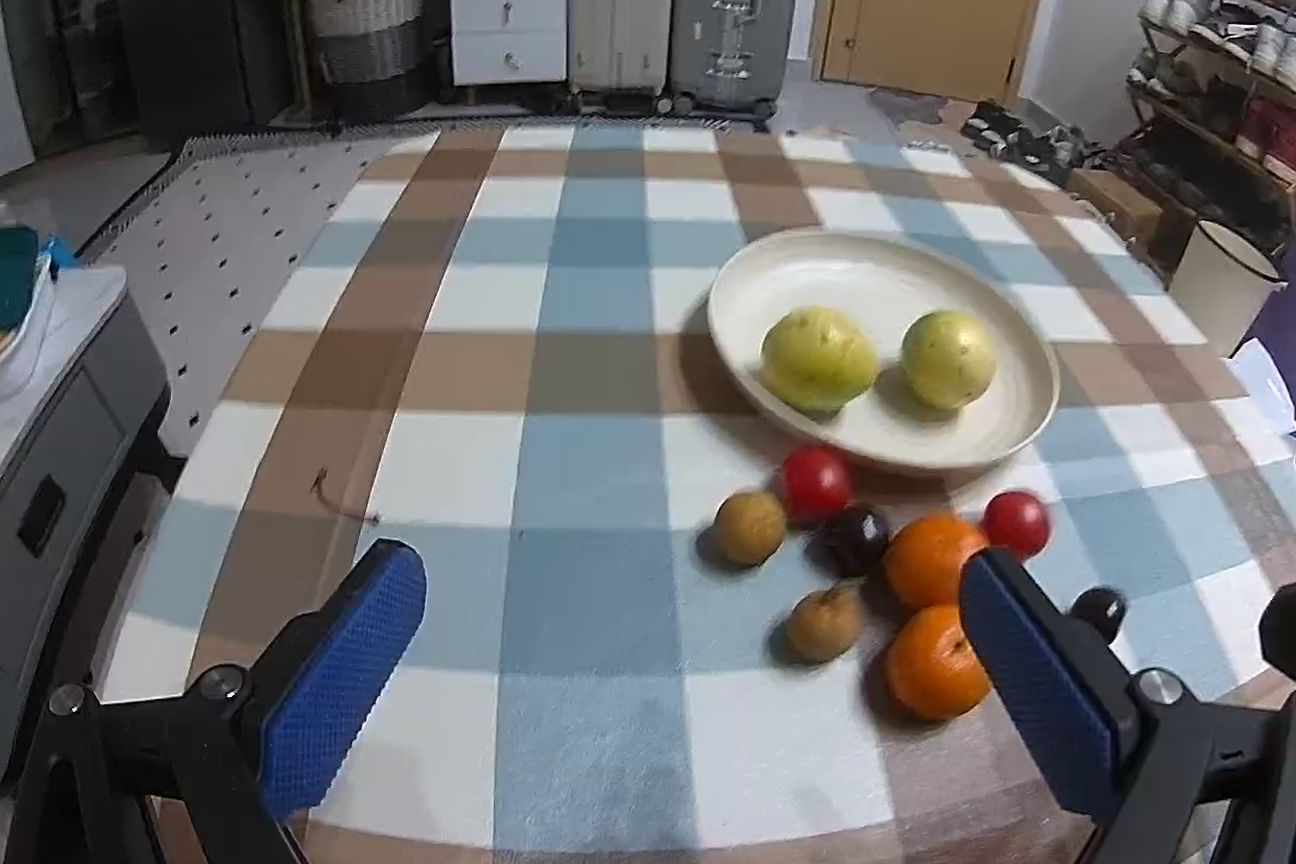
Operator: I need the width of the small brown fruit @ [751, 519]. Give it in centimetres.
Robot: 3.4 centimetres
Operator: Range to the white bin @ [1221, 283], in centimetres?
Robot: 123.5 centimetres
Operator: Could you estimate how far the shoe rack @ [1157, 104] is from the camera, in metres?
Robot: 1.686 metres
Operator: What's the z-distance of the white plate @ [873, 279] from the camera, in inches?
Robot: 19.5 inches
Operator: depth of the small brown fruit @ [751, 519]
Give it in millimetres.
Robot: 291 millimetres
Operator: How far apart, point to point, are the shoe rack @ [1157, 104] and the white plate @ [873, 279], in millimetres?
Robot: 2085 millimetres
